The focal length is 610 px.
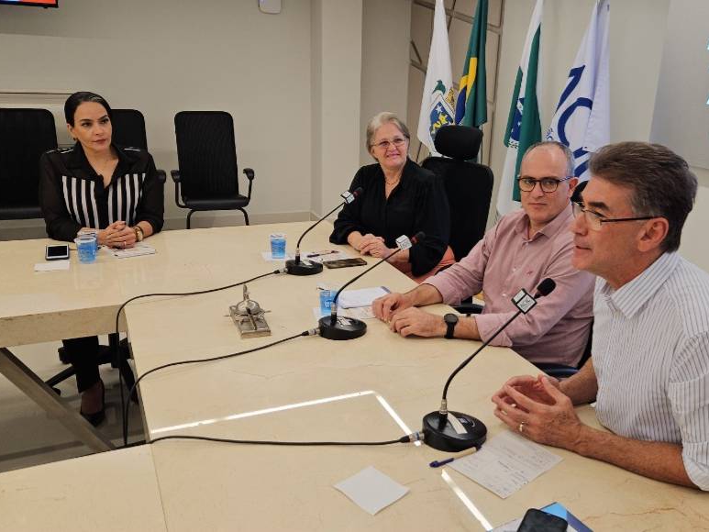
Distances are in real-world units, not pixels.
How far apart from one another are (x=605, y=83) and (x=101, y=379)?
10.1ft

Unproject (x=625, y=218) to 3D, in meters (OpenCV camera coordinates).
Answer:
(0.56, -0.10, 1.22)

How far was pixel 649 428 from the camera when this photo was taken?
122 cm

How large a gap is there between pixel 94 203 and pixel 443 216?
1.60 metres

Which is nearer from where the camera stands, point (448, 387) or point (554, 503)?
point (554, 503)

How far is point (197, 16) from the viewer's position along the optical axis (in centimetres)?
528

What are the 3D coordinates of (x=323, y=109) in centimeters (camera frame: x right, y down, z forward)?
(-27, -140, 549)

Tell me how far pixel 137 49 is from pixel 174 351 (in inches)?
168

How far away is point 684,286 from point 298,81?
16.4 feet

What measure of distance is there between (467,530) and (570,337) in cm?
108

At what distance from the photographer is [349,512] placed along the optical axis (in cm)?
106

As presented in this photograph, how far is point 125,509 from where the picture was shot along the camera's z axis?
1.08 metres

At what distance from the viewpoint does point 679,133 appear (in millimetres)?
3058

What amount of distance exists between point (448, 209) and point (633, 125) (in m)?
1.34

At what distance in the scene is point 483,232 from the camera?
2981mm

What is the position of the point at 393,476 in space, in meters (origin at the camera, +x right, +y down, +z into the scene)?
(0.07, 0.40, 1.15)

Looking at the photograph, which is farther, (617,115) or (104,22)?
(104,22)

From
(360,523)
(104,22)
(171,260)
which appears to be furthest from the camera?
(104,22)

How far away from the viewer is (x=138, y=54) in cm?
520

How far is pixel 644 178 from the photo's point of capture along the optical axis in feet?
3.94

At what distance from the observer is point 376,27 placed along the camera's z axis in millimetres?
5799

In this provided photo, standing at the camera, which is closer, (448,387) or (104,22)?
(448,387)

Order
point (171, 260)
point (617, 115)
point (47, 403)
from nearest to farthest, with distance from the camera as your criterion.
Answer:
point (47, 403) → point (171, 260) → point (617, 115)
